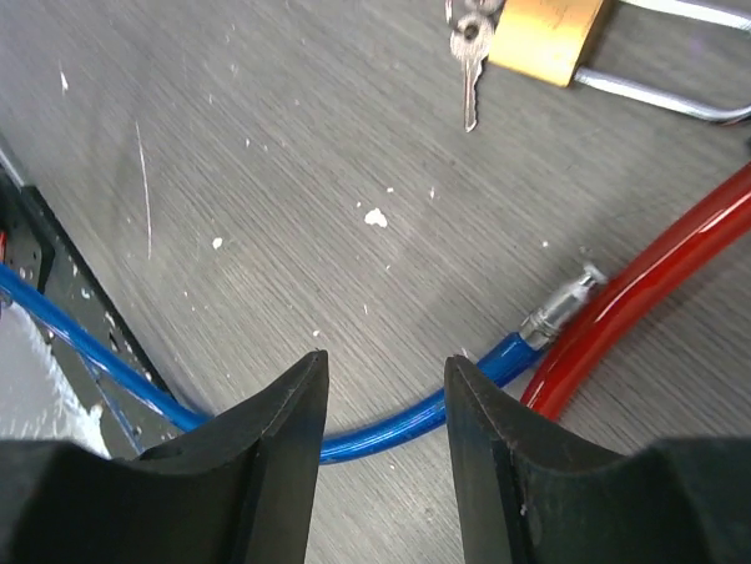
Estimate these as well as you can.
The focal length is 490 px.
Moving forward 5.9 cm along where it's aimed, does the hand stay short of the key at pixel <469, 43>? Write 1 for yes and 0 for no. 1
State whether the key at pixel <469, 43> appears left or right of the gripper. I'd say right.
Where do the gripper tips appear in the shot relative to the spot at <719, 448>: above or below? In the shot, the gripper tips are above the spot at <719, 448>.
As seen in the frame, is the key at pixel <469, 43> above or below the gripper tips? The key at pixel <469, 43> appears above the gripper tips in the frame.
